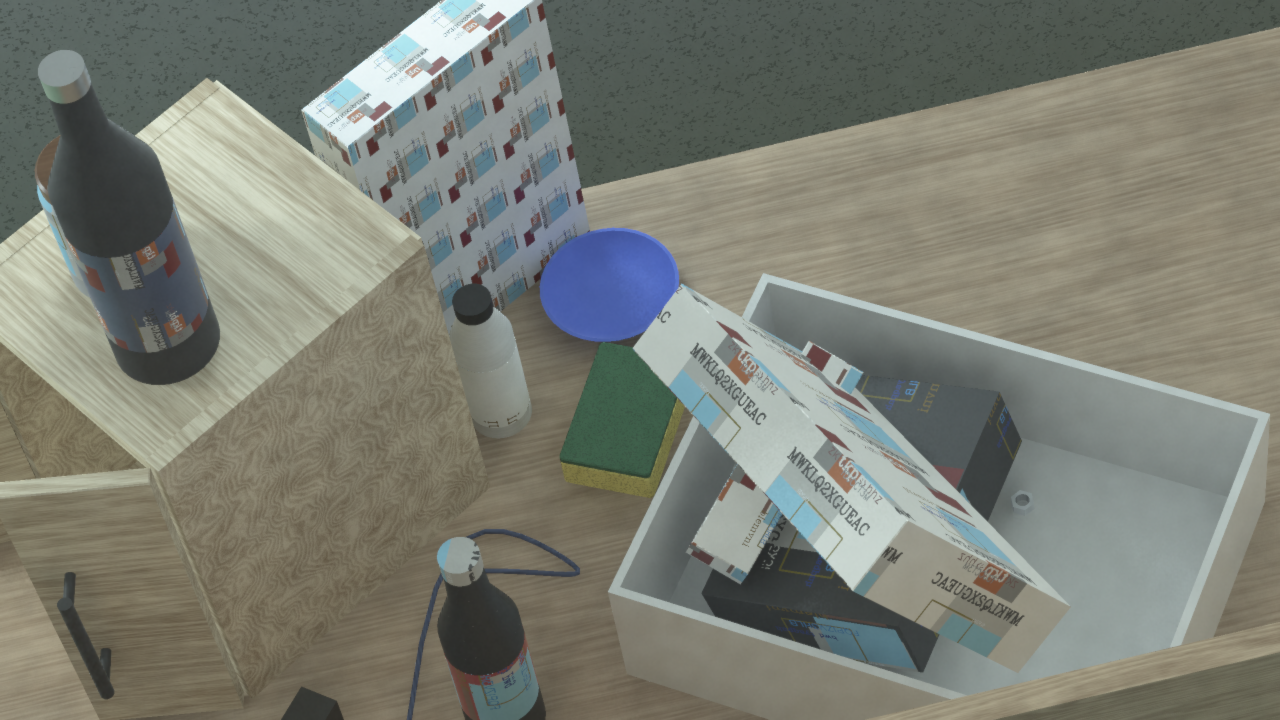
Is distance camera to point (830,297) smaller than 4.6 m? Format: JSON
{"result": true}
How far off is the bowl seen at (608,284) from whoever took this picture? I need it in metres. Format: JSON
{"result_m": 2.85}
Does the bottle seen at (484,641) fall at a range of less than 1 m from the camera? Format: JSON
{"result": false}
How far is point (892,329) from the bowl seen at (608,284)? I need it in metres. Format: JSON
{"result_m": 0.28}
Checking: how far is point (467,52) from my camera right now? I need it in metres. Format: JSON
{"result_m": 2.61}
